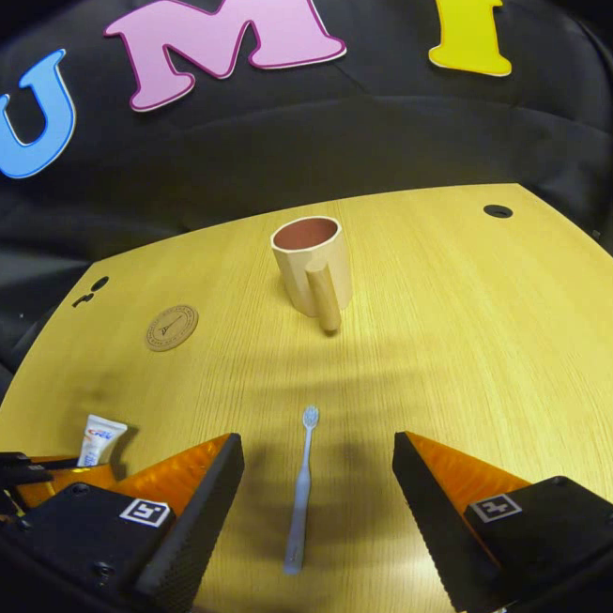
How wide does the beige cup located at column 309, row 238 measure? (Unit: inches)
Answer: I'd say 2.9 inches.
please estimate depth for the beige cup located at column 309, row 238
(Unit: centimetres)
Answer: Roughly 35.8 centimetres from the viewpoint.
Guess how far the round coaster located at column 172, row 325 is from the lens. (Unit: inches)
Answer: 16.3 inches or so.
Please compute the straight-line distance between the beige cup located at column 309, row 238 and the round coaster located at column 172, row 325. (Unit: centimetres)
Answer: I'd say 24.6 centimetres.
